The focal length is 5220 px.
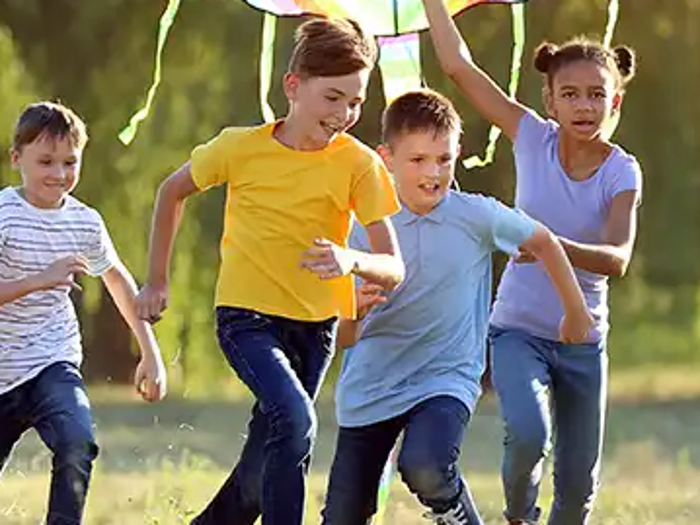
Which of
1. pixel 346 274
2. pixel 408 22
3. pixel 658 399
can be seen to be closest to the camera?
pixel 346 274

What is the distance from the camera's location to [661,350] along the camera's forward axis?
55.4m

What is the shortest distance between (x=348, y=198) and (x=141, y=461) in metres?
12.7

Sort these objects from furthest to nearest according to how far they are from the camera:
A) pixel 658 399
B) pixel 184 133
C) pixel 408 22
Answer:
pixel 658 399
pixel 184 133
pixel 408 22

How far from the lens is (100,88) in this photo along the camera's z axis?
34.0m

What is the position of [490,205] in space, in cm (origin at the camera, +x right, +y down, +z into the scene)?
(37, -15, 1386)

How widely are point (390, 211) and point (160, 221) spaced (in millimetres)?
607

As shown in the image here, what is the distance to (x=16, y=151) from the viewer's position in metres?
14.6

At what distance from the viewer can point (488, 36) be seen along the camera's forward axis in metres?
30.6

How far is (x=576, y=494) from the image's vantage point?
48.5ft

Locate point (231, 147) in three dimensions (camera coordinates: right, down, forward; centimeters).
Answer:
(-31, -30, 1364)

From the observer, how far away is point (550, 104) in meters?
14.7

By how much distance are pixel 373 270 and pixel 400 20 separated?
376 cm

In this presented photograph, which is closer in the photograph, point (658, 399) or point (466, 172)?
point (466, 172)

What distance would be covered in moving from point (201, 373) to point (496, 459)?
446cm

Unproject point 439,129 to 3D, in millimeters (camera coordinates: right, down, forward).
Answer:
(238, -351, 13823)

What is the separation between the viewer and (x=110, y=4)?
111 feet

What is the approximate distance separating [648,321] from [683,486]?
35707 millimetres

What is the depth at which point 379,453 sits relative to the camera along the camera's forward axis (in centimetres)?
1397

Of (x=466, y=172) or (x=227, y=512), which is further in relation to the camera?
(x=466, y=172)

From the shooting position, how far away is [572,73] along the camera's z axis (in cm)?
1446

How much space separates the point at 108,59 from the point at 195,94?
1.73 meters

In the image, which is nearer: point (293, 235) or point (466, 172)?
point (293, 235)
